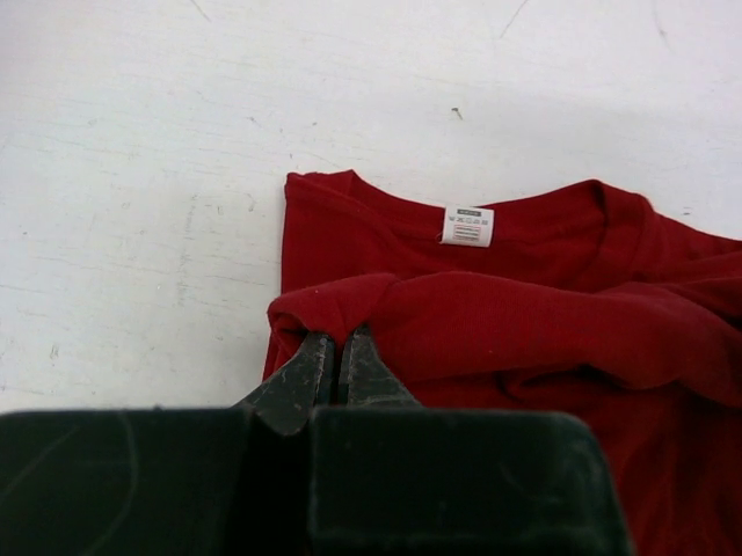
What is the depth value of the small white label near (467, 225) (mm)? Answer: 242 mm
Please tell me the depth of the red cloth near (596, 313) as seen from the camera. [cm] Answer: 17.2 cm
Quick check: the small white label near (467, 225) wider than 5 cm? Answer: No
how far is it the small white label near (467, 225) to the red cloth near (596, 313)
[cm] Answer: 8.8 cm
